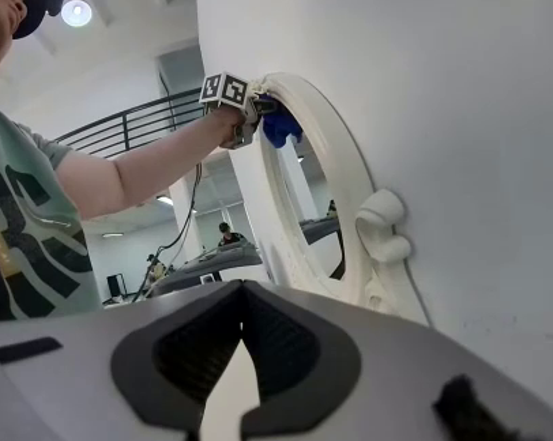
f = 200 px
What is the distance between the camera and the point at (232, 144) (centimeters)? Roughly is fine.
About 43 cm.
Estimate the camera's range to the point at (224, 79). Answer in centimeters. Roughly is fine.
Approximately 32 cm.
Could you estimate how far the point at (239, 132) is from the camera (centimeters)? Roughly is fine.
I'd estimate 42 cm.
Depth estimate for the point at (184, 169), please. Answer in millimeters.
Roughly 423 mm from the viewpoint.
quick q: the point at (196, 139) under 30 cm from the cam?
no
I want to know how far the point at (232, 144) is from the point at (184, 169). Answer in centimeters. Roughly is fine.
Looks like 12 cm.
